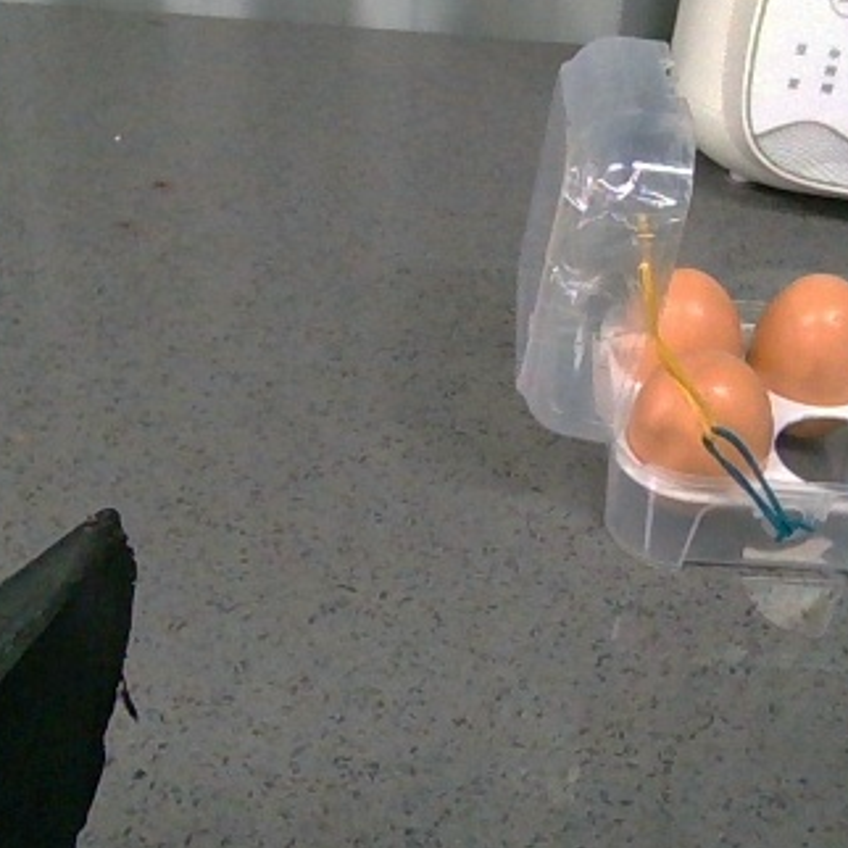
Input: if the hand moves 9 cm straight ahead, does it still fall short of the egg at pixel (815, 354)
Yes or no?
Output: Yes
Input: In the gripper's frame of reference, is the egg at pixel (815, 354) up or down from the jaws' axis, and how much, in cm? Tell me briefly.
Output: You'd move 10.6 cm down.
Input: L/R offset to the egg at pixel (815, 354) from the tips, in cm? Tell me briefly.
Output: 10.4 cm right.
